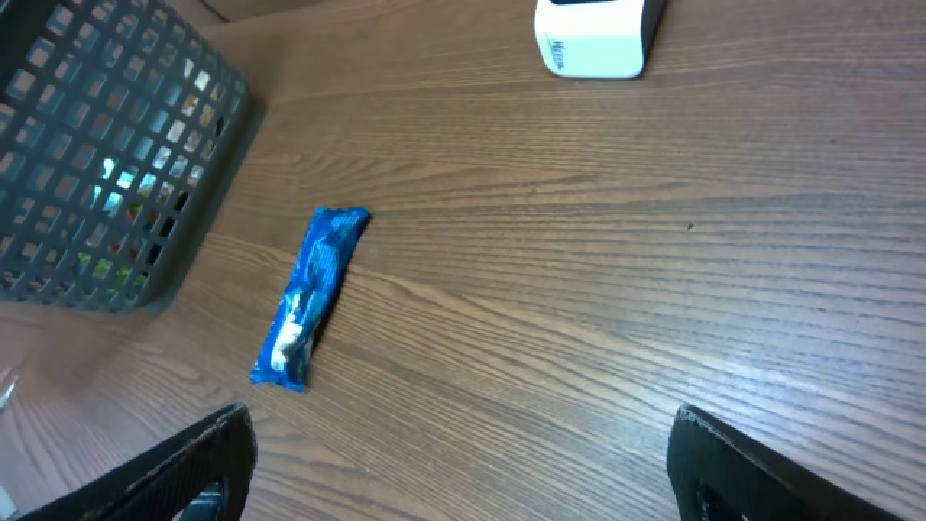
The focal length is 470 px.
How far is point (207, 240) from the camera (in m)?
0.624
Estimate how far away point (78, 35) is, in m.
0.459
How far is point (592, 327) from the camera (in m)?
0.338
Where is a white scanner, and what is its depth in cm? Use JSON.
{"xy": [596, 34], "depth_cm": 36.3}
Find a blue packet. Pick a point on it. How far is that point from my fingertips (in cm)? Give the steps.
Where the fingertips would meet: pixel (457, 430), depth: about 9.5 cm
Blue packet: pixel (336, 226), depth: about 47.4 cm
Forward = object depth - fingertip depth = 47.4 - 9.5 = 37.9 cm
Right of the fingertips: about -12.3 cm
Down from the fingertips: about -6.7 cm
Straight-line distance = sqrt(forward^2 + right^2 + down^2) = sqrt(37.9^2 + (-12.3)^2 + (-6.7)^2) = 40.4 cm
